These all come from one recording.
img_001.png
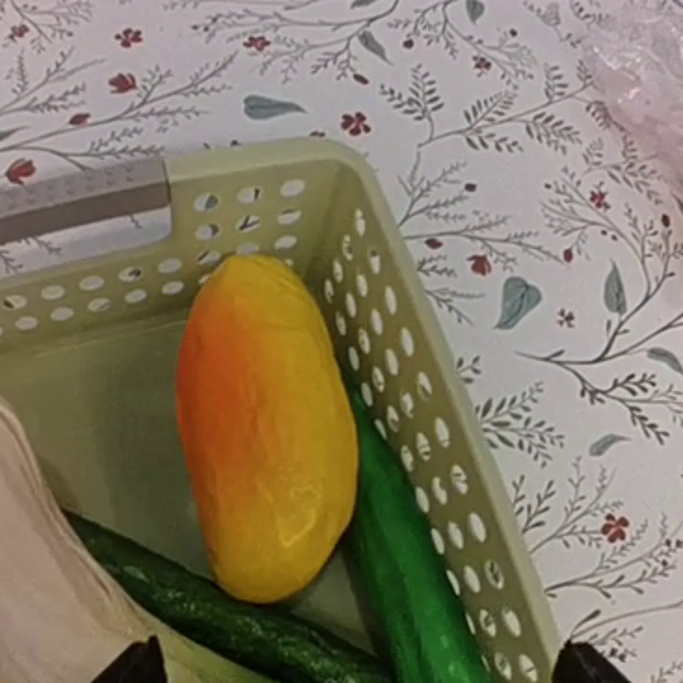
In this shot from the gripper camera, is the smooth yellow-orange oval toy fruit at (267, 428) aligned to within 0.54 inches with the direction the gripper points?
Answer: No.
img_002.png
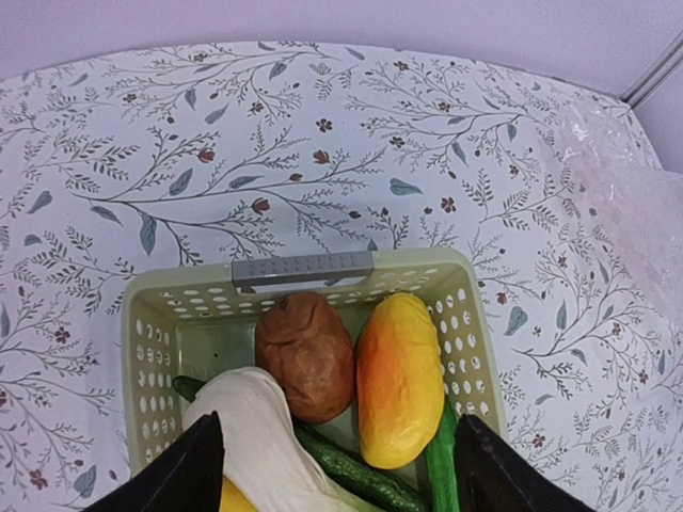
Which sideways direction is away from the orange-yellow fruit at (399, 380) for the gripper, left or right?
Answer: Left.
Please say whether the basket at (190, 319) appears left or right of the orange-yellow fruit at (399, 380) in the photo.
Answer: Left.
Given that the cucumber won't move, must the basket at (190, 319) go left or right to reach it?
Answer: Right.
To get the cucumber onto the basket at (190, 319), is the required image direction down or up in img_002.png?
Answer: Up.
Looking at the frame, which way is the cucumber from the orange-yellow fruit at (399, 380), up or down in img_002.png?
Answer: Down.
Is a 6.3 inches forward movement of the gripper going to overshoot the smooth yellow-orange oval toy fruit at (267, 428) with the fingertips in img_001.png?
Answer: Yes.
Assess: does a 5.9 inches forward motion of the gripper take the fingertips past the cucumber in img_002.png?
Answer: Yes.
